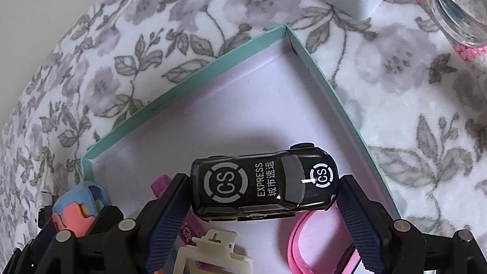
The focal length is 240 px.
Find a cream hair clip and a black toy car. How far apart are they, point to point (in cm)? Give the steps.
Cream hair clip: pixel (213, 271), depth ≈ 15.1 cm
Black toy car: pixel (263, 185), depth ≈ 9.4 cm
Difference in the image plane ≈ 9.9 cm
Depth difference = 15.1 − 9.4 = 5.7 cm
Straight-line distance = √(difference in the image plane² + depth difference²) = √(9.9² + 5.7²) = 11.4 cm
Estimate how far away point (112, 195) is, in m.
0.197
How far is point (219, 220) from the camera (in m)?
0.100
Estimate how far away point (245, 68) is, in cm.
18.8
